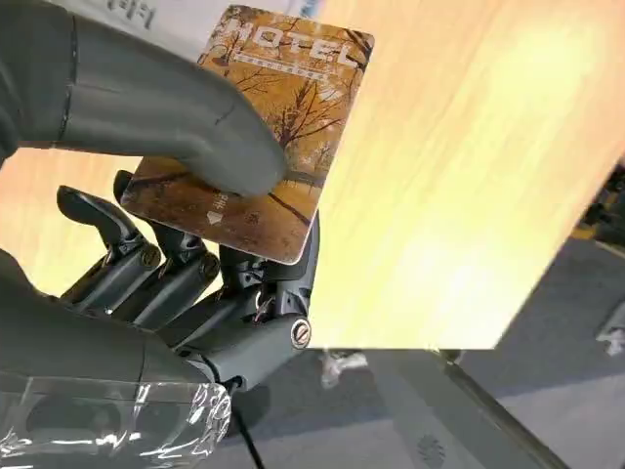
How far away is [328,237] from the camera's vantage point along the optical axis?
12.68 inches

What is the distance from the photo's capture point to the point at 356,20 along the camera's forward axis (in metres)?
0.251

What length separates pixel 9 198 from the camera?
0.665 feet

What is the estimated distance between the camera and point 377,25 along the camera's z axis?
25.9 centimetres

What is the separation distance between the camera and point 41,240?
0.220 meters

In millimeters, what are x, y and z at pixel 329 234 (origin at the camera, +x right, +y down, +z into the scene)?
(12, 0, 321)

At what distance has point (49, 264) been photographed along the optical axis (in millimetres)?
228

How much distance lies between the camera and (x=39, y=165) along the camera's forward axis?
0.667ft

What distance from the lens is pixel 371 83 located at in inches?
10.86

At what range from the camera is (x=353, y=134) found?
288mm
